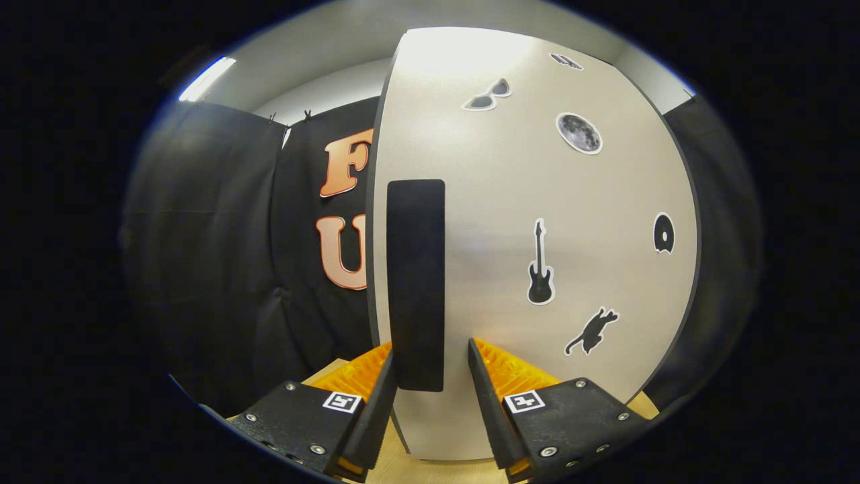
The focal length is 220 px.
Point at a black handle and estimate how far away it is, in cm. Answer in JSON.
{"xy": [416, 282], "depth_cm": 12.3}
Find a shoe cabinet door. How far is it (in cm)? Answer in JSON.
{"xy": [538, 202], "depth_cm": 13.8}
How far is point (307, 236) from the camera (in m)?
0.859
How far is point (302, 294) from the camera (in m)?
0.856
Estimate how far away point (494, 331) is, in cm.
14.1
